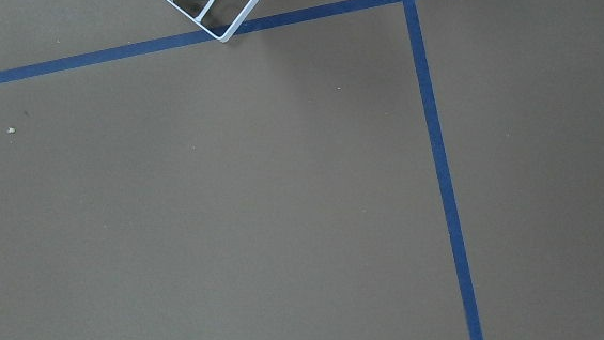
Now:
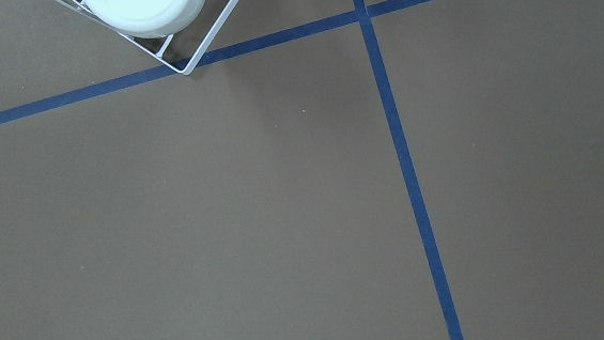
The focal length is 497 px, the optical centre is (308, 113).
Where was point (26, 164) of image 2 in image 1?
[55, 118]
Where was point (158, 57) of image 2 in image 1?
[197, 21]
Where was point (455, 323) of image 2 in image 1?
[474, 312]
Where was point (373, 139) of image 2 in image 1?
[407, 122]
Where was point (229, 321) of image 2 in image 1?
[247, 291]
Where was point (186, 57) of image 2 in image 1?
[224, 24]
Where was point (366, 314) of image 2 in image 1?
[385, 296]
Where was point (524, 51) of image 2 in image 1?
[568, 46]
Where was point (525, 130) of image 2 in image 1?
[562, 126]
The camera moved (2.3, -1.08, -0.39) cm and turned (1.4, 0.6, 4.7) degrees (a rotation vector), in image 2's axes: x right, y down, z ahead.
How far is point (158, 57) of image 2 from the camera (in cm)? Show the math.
Same point in image 1: (197, 21)
Lens distortion: small
With the camera's turn undone = (197, 21) rotated by (-1.4, -0.6, -4.7) degrees = (185, 43)
Shift in x = 185 − 158 = 27 px
Pixels from centre = 185 − 308 = -123 px
Depth = (focal length × move right − pixels from centre × move ahead) / shift = (497 × 2.3 − (-123) × (-0.39)) / 27 = (1143.1 − 47.97) / 27 = 1095.13 / 27 = 40.6 cm
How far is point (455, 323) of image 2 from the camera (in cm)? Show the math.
Same point in image 1: (474, 312)
Lens distortion: small
With the camera's turn undone = (474, 312) rotated by (-1.4, -0.6, -4.7) degrees = (486, 311)
Shift in x = 486 − 455 = 31 px
Pixels from centre = 486 − 308 = 178 px
Depth = (focal length × move right − pixels from centre × move ahead) / shift = (497 × 2.3 − 178 × (-0.39)) / 31 = (1143.1 − (-69.42)) / 31 = 1212.52 / 31 = 39.1 cm
